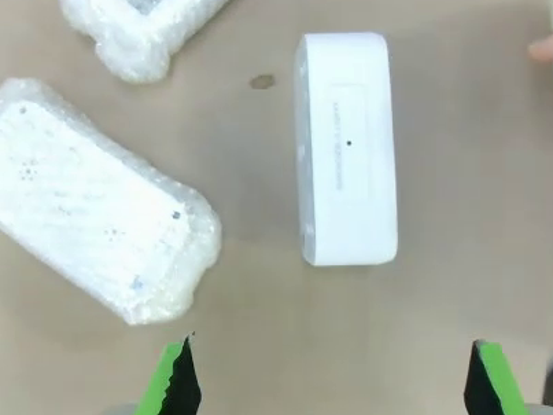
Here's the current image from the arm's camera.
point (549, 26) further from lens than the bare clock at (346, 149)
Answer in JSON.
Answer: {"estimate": true}
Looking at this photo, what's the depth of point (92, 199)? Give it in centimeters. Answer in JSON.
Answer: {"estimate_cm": 26.7}
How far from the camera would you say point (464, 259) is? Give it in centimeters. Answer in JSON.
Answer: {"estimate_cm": 34.9}
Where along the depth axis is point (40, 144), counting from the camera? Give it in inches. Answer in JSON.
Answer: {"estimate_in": 10.4}
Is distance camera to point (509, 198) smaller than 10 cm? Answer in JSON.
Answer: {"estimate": false}
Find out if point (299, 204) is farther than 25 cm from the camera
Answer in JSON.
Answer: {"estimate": true}
